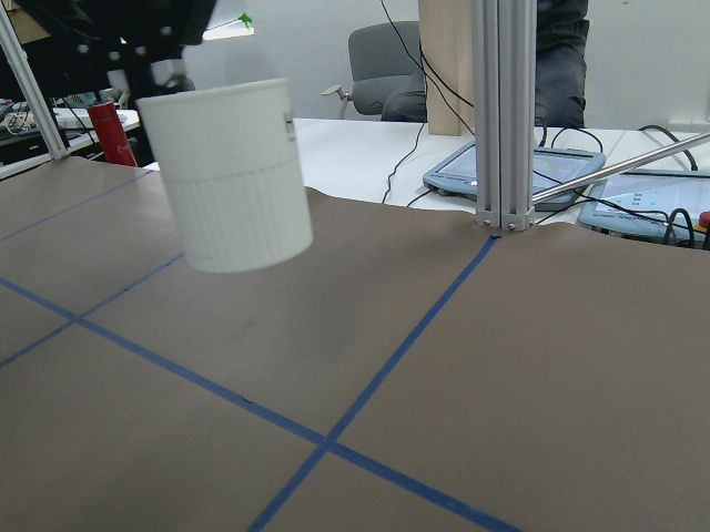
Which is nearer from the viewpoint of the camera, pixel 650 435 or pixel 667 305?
pixel 650 435

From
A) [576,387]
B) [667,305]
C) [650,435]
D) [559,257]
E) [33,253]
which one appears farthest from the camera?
[33,253]

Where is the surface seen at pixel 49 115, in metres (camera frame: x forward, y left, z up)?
(1.279, 0.767, 0.372)

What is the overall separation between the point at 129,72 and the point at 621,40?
237.9 centimetres

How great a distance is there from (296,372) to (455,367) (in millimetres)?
149

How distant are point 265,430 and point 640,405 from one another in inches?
11.81

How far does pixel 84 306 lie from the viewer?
2.162 ft

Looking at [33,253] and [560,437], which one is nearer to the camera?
[560,437]

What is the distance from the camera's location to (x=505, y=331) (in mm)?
493

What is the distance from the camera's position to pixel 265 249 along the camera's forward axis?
287mm

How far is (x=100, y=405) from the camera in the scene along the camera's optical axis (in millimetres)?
491

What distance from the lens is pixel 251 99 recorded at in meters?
0.259

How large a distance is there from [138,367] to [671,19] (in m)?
2.346

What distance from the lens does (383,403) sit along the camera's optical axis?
17.25 inches

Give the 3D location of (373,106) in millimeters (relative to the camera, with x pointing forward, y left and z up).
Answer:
(2600, -86, 799)

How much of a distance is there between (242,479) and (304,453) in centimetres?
5.0

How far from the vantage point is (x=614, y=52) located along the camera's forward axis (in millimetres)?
2175

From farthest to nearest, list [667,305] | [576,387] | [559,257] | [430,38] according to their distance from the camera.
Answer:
1. [430,38]
2. [559,257]
3. [667,305]
4. [576,387]

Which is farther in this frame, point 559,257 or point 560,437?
point 559,257

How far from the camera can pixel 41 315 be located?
0.657 meters

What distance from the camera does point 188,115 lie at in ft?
0.836

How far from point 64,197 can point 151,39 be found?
0.932 metres

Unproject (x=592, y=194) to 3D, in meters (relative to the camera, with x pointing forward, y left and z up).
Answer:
(0.863, -0.398, 0.118)
